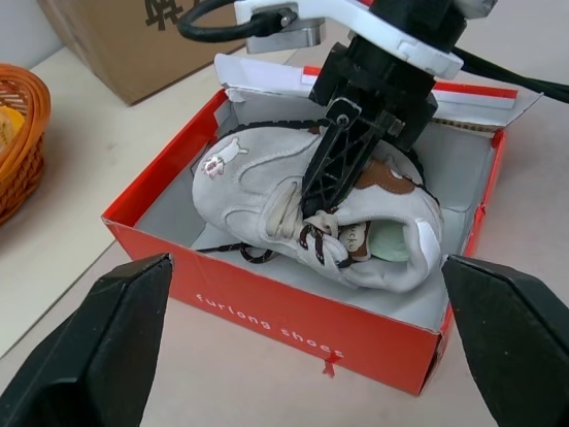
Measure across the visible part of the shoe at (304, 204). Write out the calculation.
True size ~ 14.8 cm
Endpoints: (193, 188), (442, 225)
Apparent size = sqrt((442 - 193)**2 + (225 - 188)**2) = 252 px
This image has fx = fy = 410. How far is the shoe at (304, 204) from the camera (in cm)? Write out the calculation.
Distance = focal length * true size / apparent size = 410 * 14.8 / 252 = 24.1 cm
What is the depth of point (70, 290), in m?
0.32
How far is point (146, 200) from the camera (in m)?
0.27
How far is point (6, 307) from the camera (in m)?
0.32
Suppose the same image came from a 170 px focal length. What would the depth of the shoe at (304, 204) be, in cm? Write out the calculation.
Distance = focal length * true size / apparent size = 170 * 14.8 / 252 = 10.0 cm
